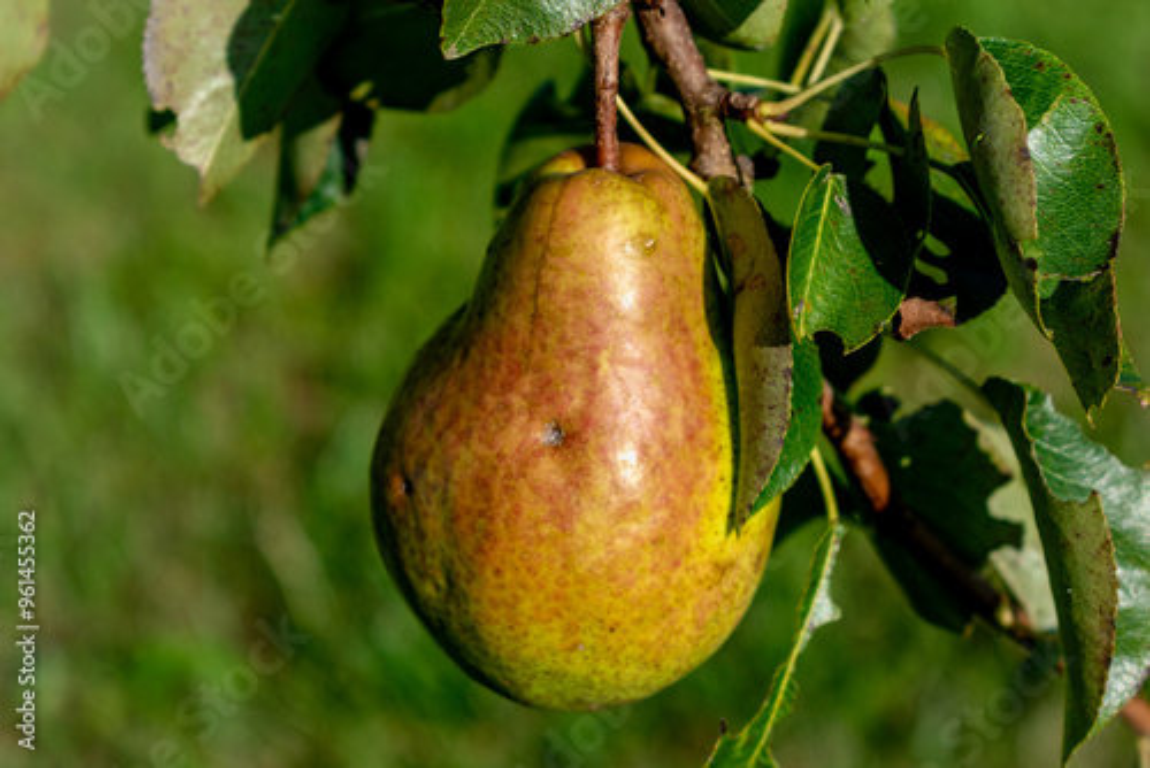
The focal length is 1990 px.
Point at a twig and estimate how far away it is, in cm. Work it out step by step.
Pixel: (909, 523)
Edge pixels: (824, 382), (1024, 647)
Apparent size = √((1024 - 824)² + (647 - 382)²) = 332 px
Real size ≈ 6.8 cm
Depth = focal length · real size / apparent size = 1990 · 6.8 / 332 = 40.8 cm
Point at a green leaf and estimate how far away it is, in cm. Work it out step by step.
Pixel: (1049, 198)
Edge pixels: (1003, 42), (1105, 396)
Apparent size = √((1105 - 1003)² + (396 - 42)²) = 368 px
Real size ≈ 6.1 cm
Depth = focal length · real size / apparent size = 1990 · 6.1 / 368 = 33.0 cm
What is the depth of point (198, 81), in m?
0.393
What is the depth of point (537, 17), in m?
0.329
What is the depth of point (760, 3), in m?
0.370
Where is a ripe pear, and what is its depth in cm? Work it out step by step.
Pixel: (576, 449)
Edge pixels: (553, 707), (589, 150)
Apparent size = √((589 - 553)² + (707 - 150)²) = 558 px
Real size ≈ 10.2 cm
Depth = focal length · real size / apparent size = 1990 · 10.2 / 558 = 36.4 cm
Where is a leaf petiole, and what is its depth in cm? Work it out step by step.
Pixel: (658, 148)
Edge pixels: (615, 97), (704, 196)
Apparent size = √((704 - 615)² + (196 - 97)²) = 133 px
Real size ≈ 2.5 cm
Depth = focal length · real size / apparent size = 1990 · 2.5 / 133 = 37.4 cm
